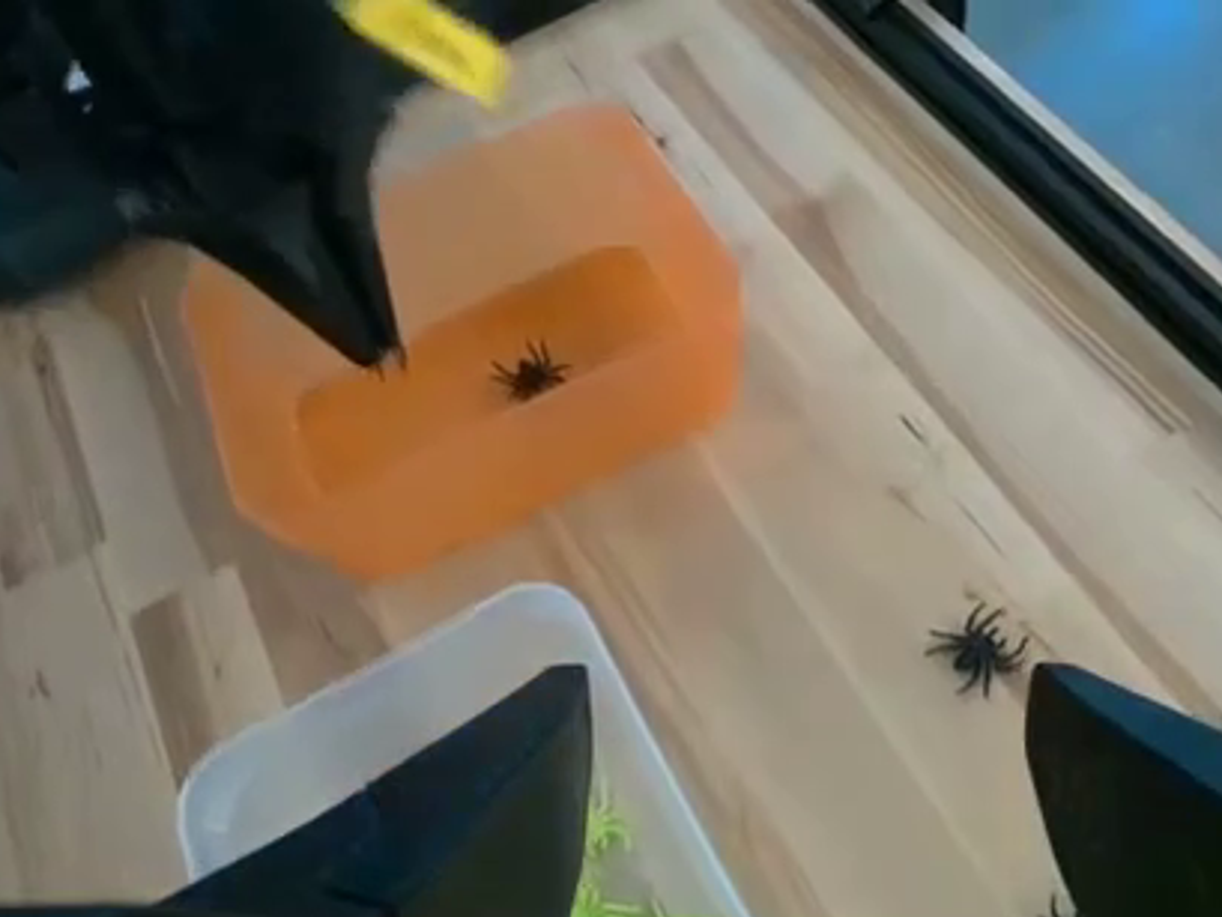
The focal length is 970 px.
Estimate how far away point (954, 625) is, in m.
0.340
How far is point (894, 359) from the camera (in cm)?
39.4
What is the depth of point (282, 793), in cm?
30.3
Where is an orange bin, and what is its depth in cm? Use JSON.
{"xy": [551, 243], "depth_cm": 42.1}
